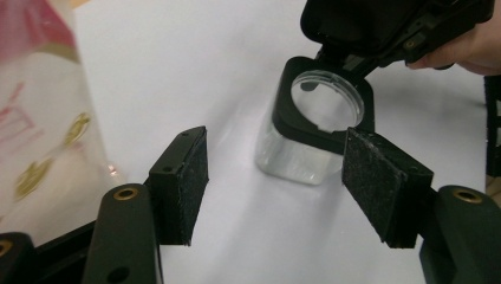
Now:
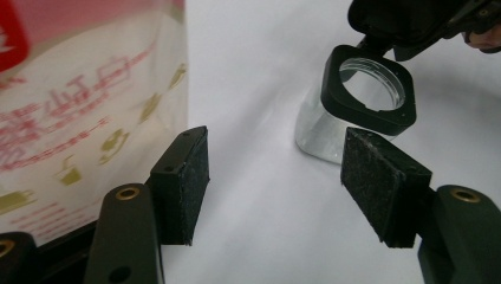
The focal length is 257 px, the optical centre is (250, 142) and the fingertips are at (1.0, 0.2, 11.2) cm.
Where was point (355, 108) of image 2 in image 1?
[306, 130]
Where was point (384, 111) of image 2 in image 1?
[338, 132]
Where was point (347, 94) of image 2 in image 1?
[299, 114]
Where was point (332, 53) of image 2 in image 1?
[286, 67]
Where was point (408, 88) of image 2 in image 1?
[368, 102]
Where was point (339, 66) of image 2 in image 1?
[293, 81]
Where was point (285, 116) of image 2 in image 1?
[245, 133]
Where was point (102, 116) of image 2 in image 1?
out of view
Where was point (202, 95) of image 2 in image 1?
[151, 116]
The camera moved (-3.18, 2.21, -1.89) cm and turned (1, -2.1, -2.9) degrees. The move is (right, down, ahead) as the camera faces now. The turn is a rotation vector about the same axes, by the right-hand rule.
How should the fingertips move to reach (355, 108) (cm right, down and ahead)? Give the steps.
Same point in image 1: (306, 130)
Lens distortion: small
Corrected for the turn = (306, 130) rotated by (-1, 2.1, 2.9) degrees = (316, 138)
Parallax in x = 316 - 355 = -39 px
Pixels from centre = 316 - 250 = 66 px
Depth = (focal length * move right - pixels from centre * move ahead) / parallax = (257 * (-3.18) - 66 * (-1.89)) / (-39) = (-817.26 - (-124.74)) / (-39) = -692.52 / (-39) = 17.8 cm
Right of the camera = (x - centre x) * depth / focal length = (355 - 250) * 17.8 / 257 = 7.3 cm
Down from the camera = (y - centre y) * depth / focal length = (108 - 142) * 17.8 / 257 = -2.4 cm
From the fingertips = (right, down, depth) - fingertips = (7.3, -2.4, 17.8) - (1.0, 0.2, 11.2) = (6.3, -2.6, 6.6) cm
Would closing now pinch that exact spot? no
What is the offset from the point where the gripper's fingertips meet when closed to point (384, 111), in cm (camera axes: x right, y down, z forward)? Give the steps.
Same point in image 1: (338, 132)
Lens distortion: small
Corrected for the turn = (338, 132) rotated by (-1, 2.1, 2.9) degrees = (349, 141)
Parallax in x = 349 - 384 = -35 px
Pixels from centre = 349 - 250 = 99 px
Depth = (focal length * move right - pixels from centre * move ahead) / parallax = (257 * (-3.18) - 99 * (-1.89)) / (-35) = (-817.26 - (-187.11)) / (-35) = -630.15 / (-35) = 18.0 cm
Right of the camera = (x - centre x) * depth / focal length = (384 - 250) * 18.0 / 257 = 9.4 cm
Down from the camera = (y - centre y) * depth / focal length = (111 - 142) * 18.0 / 257 = -2.2 cm
From the fingertips = (right, down, depth) - fingertips = (9.4, -2.2, 18.0) - (1.0, 0.2, 11.2) = (8.4, -2.4, 6.8) cm
Would closing now pinch that exact spot? no
